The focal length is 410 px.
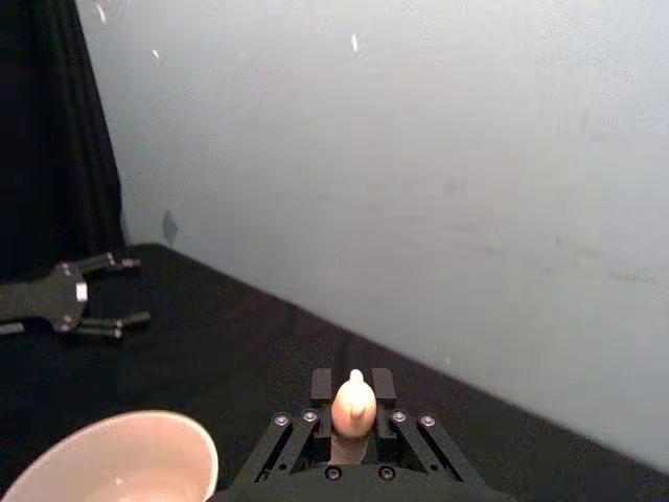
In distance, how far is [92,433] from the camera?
30.6 centimetres

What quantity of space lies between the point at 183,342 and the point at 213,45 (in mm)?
423

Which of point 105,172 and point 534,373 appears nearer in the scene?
point 534,373

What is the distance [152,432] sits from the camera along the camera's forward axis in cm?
31.8

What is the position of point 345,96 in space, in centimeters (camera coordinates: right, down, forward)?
(1.5, -17.7, 47.0)

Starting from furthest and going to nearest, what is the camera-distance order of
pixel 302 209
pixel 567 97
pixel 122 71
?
pixel 122 71
pixel 302 209
pixel 567 97

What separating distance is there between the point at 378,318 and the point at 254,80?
362mm

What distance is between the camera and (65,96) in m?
0.84

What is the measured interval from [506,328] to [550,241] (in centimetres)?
10.4

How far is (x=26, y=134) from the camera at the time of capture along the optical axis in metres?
0.84

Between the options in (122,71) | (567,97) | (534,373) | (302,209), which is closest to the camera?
(567,97)

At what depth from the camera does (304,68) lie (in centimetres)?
49.6

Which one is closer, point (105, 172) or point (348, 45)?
point (348, 45)

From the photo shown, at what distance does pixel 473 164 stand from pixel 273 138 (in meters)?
0.28

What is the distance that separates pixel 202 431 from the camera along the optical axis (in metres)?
0.30

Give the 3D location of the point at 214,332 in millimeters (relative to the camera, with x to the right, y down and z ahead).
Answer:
(-161, 111, 563)

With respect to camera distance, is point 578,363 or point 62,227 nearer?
point 578,363

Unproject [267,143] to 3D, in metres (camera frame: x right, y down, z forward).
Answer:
(-0.092, -0.151, 0.578)

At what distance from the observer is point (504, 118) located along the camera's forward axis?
365 mm

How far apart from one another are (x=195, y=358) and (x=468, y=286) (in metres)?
0.34

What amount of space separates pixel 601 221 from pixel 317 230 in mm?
332

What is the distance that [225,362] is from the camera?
1.645 ft

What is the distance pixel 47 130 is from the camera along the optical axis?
0.87 m
